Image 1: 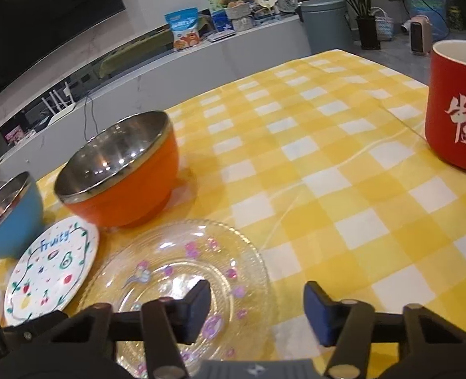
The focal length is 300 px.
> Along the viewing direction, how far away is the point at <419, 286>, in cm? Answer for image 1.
13.4
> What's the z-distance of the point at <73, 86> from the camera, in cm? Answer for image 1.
154.2
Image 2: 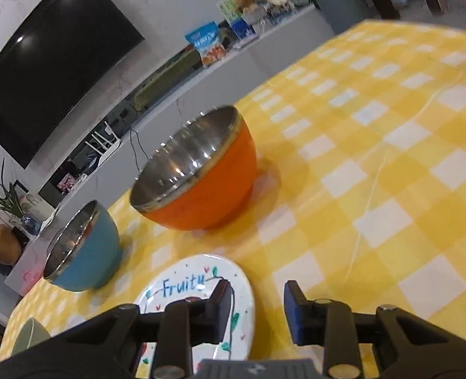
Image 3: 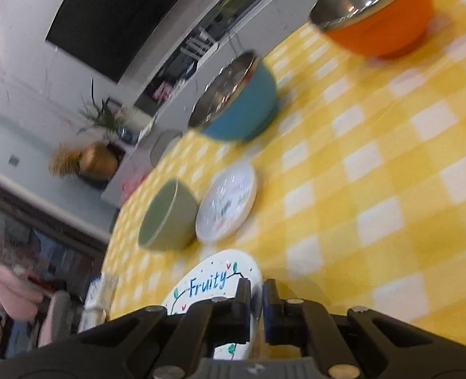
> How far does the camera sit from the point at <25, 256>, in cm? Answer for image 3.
242.2
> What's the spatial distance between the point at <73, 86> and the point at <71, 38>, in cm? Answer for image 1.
31.0
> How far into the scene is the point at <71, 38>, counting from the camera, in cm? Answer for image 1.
132.6
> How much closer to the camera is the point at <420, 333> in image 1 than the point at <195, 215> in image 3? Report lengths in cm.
27.5
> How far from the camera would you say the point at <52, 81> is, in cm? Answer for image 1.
150.0
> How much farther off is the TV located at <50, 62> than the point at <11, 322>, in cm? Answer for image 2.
81.0
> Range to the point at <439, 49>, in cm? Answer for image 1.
16.9
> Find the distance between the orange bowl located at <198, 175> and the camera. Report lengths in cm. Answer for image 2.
20.8
